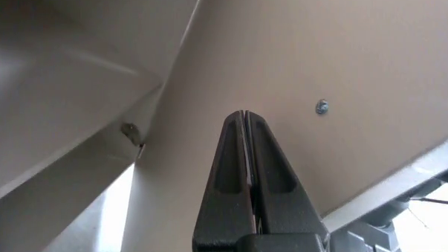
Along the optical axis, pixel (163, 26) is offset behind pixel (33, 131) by 0.089 m.
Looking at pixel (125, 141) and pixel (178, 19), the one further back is pixel (125, 141).
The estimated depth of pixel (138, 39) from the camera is 0.413 m.
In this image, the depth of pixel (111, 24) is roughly 0.412 m.
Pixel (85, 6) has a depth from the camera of 0.411 m.
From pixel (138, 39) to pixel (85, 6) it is 0.105 m.
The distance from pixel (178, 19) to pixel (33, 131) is 0.248 m.
